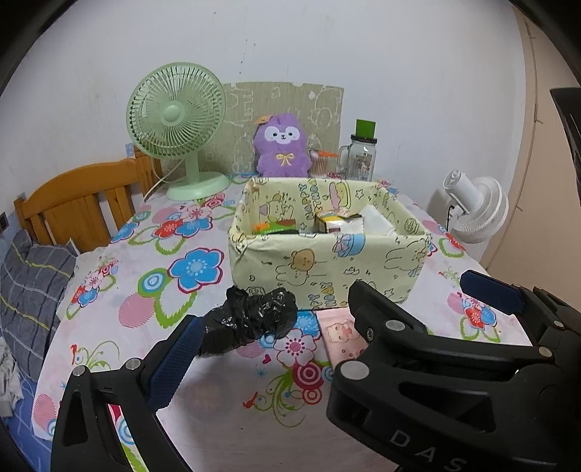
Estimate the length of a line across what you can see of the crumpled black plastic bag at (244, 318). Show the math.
Actual size: about 5.5 cm
Endpoints: (237, 286), (250, 343)
Size in the image = sqrt((250 - 237)^2 + (343 - 286)^2) = 58 px
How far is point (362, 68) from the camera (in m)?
0.485
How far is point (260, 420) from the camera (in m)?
0.145
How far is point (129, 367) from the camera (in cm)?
6.1
